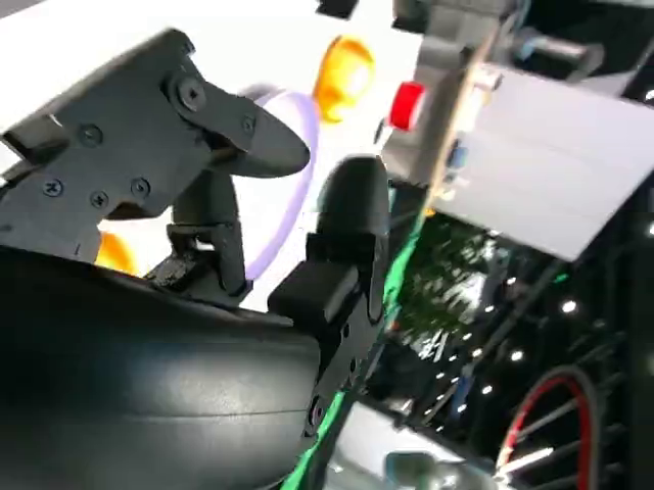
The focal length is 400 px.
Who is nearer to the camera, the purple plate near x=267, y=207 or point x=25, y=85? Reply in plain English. The purple plate near x=267, y=207 and point x=25, y=85 differ in depth, and the closer of them is point x=25, y=85.
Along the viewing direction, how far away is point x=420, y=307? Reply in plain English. In this image, the depth of point x=420, y=307 is roughly 4.43 meters.
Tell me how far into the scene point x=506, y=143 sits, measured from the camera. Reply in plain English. The distance between the camera and point x=506, y=143 comes out to 2.20 meters.
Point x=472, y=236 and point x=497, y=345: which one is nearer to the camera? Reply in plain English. Between point x=472, y=236 and point x=497, y=345, the lens is nearest to point x=472, y=236.
